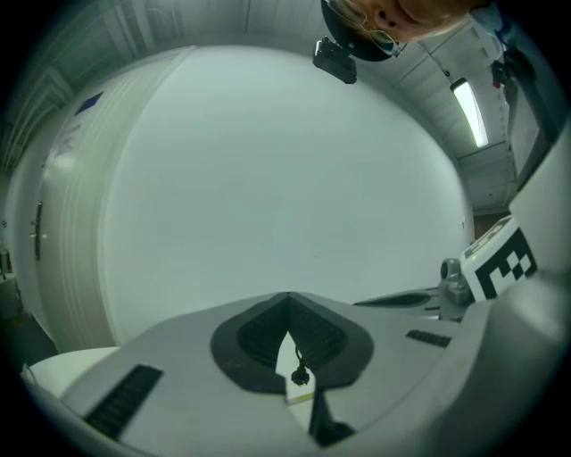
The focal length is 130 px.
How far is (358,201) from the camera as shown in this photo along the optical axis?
41.2 cm

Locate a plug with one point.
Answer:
(300,376)

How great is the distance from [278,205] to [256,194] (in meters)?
0.06

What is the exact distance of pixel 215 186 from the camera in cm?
30.2

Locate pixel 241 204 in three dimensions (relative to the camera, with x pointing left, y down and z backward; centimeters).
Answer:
(10.7, -5.8, -31.6)

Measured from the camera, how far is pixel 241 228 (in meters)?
0.31

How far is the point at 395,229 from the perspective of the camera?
46.3 cm

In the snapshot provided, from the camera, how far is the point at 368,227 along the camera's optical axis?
0.42 metres

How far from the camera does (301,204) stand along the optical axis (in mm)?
357

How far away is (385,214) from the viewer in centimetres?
44.9

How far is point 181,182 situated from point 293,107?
43.6cm

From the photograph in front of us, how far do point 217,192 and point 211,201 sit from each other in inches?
1.05

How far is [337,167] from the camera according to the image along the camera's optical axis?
400mm

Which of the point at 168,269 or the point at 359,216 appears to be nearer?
the point at 168,269

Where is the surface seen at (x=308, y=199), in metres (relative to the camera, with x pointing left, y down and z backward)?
(-0.063, -0.080, -0.363)

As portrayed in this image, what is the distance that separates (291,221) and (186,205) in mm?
266

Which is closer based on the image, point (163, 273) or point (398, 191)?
point (163, 273)
